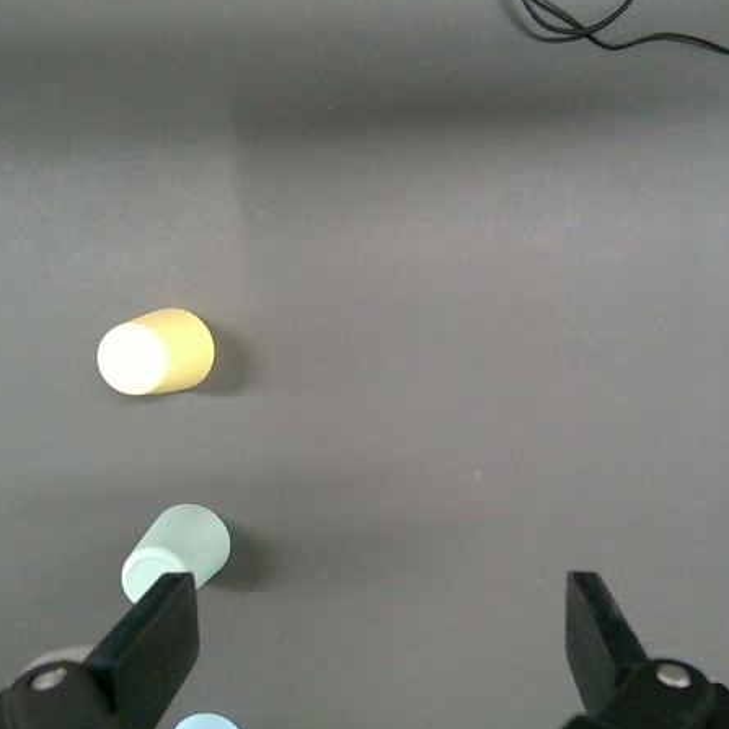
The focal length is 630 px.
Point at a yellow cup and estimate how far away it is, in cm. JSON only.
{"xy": [162, 353], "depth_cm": 49.3}
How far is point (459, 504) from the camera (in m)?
0.598
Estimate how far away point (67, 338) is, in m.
0.575
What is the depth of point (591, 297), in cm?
57.3
